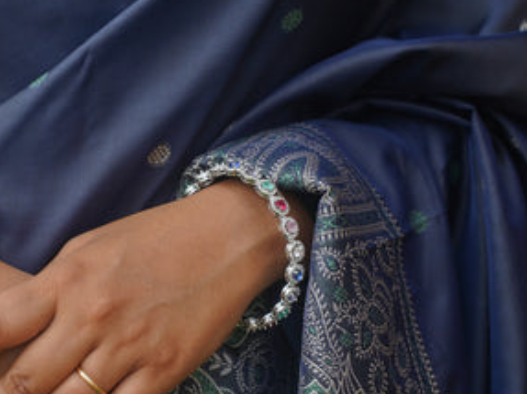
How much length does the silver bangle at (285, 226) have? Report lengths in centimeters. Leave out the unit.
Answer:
6.5
